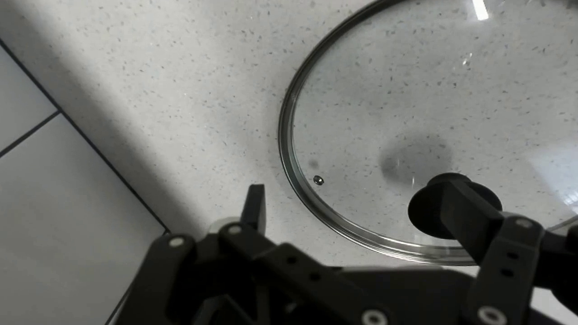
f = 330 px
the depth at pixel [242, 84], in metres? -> about 0.280 metres
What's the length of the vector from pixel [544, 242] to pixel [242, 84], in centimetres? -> about 23.1 centimetres
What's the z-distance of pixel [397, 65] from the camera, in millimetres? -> about 237 millimetres
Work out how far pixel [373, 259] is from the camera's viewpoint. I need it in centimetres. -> about 39.9 centimetres
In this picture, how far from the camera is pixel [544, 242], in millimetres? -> about 107 millimetres
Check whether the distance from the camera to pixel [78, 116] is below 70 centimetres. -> yes
